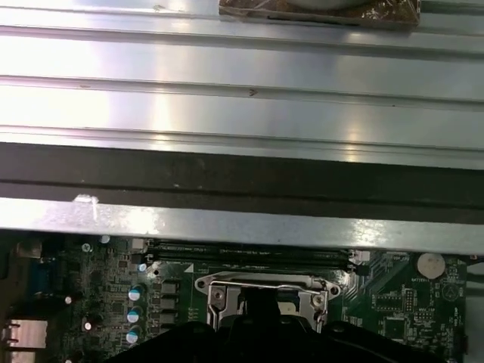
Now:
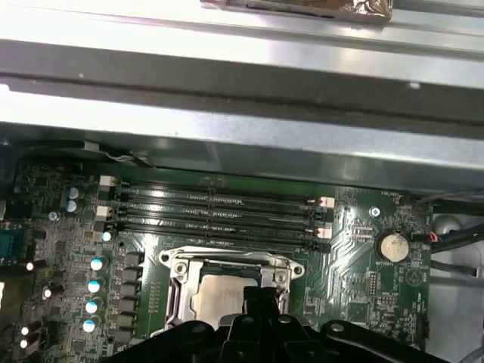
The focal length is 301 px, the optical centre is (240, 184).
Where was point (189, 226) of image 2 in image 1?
[223, 251]
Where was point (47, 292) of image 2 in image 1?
[87, 325]
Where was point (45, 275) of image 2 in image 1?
[83, 307]
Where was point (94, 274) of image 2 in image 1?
[131, 303]
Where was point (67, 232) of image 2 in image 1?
[101, 262]
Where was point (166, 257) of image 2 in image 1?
[202, 283]
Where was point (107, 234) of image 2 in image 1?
[144, 265]
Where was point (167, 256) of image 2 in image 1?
[203, 283]
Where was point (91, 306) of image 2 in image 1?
[131, 336]
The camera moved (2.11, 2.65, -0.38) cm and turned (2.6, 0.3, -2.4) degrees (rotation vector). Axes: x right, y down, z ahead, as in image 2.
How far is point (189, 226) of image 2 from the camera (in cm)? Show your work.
Same point in image 1: (223, 251)
Lens distortion: small
Without the rotation = (223, 251) rotated by (-2.6, -0.3, 2.4) degrees = (218, 265)
Disparity in y = 265 - 226 = 39 px
Pixels from centre = 265 - 184 = 81 px
Depth = (focal length * move down - pixels from centre * move ahead) / disparity = (301 * 2.65 - 81 * (-0.38)) / 39 = (797.65 - (-30.78)) / 39 = 828.43 / 39 = 21.2 cm
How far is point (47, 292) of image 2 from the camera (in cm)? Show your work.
Same point in image 1: (87, 325)
Lens distortion: small
Without the rotation = (87, 325) rotated by (-2.6, -0.3, 2.4) degrees = (75, 336)
Disparity in y = 336 - 292 = 44 px
Pixels from centre = 336 - 184 = 152 px
Depth = (focal length * move down - pixels from centre * move ahead) / disparity = (301 * 2.65 - 152 * (-0.38)) / 44 = (797.65 - (-57.76)) / 44 = 855.41 / 44 = 19.4 cm
